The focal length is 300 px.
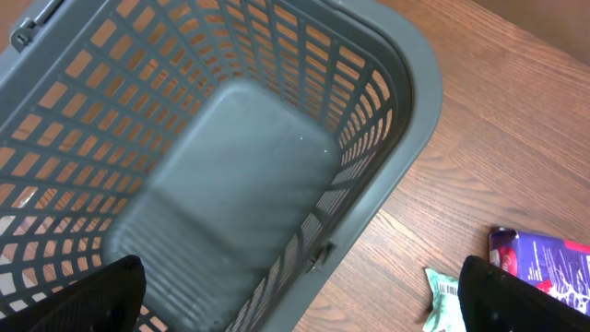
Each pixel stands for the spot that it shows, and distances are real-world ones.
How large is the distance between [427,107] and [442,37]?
0.376m

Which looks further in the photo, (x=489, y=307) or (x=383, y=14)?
(x=383, y=14)

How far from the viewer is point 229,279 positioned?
17.34 inches

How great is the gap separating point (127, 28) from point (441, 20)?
47.1cm

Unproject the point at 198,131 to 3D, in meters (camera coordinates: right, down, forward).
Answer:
(-0.155, -0.057, 0.475)

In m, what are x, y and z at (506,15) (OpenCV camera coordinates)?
(0.347, -0.251, 0.489)

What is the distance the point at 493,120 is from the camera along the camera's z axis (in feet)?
1.532

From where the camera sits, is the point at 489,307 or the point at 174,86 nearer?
the point at 489,307

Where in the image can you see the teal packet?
(445, 300)

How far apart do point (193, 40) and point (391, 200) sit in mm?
354

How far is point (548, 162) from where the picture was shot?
452 millimetres

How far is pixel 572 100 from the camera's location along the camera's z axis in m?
0.462

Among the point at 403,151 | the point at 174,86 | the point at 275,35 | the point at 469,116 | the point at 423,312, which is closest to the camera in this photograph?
the point at 403,151

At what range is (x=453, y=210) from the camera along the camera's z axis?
453 millimetres

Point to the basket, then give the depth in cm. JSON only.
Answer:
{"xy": [405, 101], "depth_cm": 21.7}

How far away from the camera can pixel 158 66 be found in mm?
341

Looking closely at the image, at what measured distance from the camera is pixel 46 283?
343 millimetres

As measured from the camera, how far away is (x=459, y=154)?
0.464 metres

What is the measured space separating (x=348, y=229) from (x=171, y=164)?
363 mm
